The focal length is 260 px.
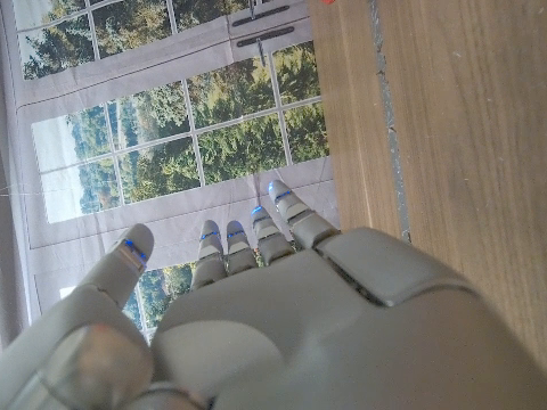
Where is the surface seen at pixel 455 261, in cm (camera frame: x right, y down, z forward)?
(15.1, 4.5, 24.5)

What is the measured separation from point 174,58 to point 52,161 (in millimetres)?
380

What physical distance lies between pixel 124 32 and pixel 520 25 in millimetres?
703

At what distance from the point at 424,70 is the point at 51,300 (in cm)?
80.3

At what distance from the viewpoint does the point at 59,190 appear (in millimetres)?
553

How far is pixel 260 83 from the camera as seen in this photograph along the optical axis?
0.580 meters

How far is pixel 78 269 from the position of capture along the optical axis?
55.0cm

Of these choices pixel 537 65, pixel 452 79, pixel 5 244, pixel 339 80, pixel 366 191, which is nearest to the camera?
pixel 537 65

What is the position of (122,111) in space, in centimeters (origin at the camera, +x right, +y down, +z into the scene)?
(-36.4, -20.8, 56.7)

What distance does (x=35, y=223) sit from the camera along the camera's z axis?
0.546 m

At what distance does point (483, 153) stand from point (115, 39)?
726 mm

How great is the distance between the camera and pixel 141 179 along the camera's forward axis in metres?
0.564

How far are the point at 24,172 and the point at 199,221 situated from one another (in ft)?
1.527

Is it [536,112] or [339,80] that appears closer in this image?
[536,112]

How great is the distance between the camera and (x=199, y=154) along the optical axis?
57.2cm

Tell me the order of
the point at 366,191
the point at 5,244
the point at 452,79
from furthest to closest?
the point at 5,244, the point at 366,191, the point at 452,79

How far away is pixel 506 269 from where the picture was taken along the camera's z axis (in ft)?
0.646

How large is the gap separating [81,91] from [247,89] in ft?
1.347

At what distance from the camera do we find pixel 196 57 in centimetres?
57.6

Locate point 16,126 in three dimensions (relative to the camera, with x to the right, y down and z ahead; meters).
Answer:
(-0.648, -0.183, 0.552)

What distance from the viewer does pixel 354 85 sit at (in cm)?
39.6

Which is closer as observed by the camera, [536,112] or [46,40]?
[536,112]

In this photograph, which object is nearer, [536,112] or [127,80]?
[536,112]
